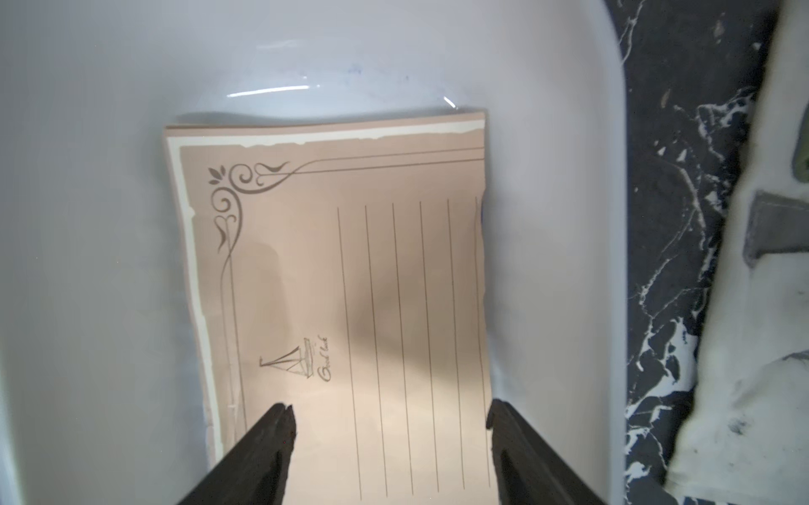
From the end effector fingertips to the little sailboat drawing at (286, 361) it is 6.1 centimeters.
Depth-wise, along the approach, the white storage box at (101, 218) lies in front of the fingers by 4.9 centimeters.
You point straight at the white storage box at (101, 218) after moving 12.4 centimeters to the left and 4.8 centimeters up.
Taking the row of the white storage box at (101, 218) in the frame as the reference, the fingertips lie below it.
